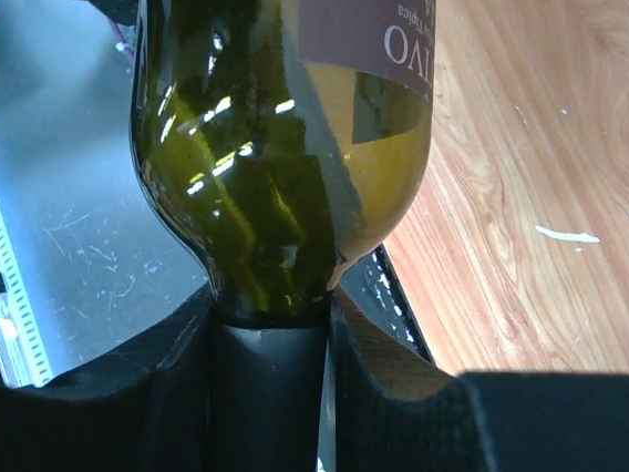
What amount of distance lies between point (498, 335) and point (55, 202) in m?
0.491

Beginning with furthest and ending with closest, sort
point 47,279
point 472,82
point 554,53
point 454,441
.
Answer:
point 47,279 > point 472,82 > point 554,53 > point 454,441

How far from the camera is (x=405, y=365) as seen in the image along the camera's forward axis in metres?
0.082

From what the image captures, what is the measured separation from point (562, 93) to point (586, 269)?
4.16 inches

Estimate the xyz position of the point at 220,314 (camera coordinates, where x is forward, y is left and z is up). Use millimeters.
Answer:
(109, 22, -18)

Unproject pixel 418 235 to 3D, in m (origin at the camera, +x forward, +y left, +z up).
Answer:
(0.338, -0.072, 0.001)

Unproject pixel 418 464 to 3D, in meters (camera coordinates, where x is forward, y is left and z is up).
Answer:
(0.052, -0.011, -0.024)

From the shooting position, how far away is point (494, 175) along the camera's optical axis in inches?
12.18

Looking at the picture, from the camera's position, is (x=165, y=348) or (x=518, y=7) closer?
(x=165, y=348)

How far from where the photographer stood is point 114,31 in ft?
1.522

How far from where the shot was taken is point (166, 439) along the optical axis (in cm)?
7.8

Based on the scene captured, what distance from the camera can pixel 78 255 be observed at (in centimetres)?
52.9

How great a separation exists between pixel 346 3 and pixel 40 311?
610mm

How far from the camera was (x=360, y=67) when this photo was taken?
3.58 inches

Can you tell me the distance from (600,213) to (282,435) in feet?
0.834

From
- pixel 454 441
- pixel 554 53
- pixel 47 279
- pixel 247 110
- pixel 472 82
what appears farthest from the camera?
pixel 47 279

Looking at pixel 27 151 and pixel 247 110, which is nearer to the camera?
pixel 247 110

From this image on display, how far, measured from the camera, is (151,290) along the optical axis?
0.472 metres

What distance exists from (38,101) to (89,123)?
10.0cm

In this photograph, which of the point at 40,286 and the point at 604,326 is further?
the point at 40,286

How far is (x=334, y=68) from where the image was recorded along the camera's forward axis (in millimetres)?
89

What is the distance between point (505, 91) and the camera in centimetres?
30.1

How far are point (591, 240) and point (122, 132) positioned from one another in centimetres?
42.1
